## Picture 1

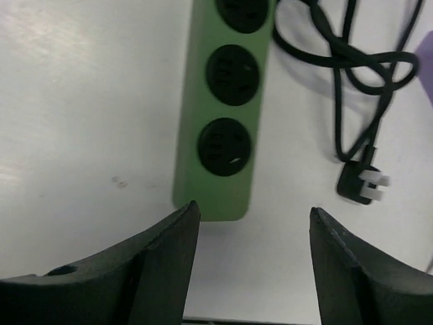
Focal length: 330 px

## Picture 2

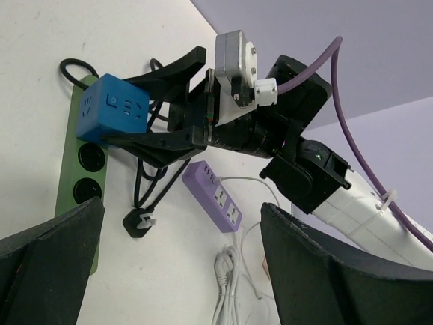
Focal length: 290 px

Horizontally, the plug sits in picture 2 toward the left.
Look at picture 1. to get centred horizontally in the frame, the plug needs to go left.
